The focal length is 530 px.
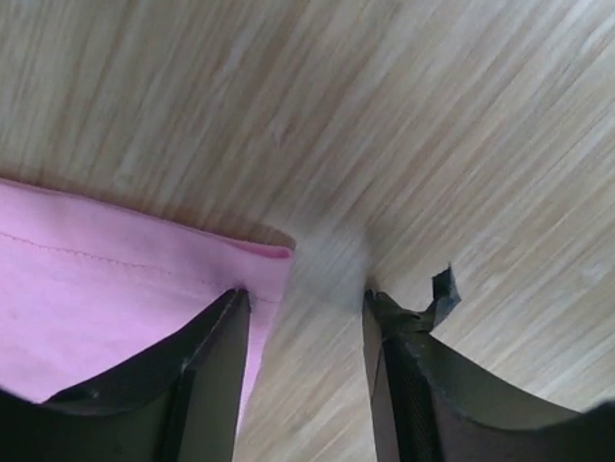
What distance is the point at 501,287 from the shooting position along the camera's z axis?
5.67 inches

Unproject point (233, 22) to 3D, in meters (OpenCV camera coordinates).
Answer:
(-0.016, -0.044, 0.112)

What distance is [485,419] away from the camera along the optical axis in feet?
0.22

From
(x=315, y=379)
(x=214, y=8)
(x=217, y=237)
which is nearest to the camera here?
(x=214, y=8)

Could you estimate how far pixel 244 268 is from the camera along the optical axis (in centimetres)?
14.5

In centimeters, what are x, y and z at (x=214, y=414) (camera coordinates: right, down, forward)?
(-1.7, 3.4, 9.8)

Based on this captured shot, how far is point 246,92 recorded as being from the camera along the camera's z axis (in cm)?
12.0

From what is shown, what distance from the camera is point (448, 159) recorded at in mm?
125

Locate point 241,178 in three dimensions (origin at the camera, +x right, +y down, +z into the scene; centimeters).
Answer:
(-1.6, -1.3, 13.2)

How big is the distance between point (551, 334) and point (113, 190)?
0.422ft

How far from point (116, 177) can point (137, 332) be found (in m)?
0.05

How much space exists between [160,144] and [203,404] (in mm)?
67

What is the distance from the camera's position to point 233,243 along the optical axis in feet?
0.46

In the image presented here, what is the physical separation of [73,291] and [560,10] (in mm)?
143

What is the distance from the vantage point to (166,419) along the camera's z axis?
6.6 centimetres

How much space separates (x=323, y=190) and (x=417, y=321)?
40 millimetres

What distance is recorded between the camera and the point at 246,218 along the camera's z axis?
0.452 ft

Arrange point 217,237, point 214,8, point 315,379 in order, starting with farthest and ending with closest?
1. point 315,379
2. point 217,237
3. point 214,8

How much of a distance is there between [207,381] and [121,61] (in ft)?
0.24

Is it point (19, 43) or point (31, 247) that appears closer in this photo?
point (19, 43)

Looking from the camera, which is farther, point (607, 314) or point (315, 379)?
point (315, 379)

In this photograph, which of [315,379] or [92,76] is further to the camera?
[315,379]

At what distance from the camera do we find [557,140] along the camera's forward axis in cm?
12.1
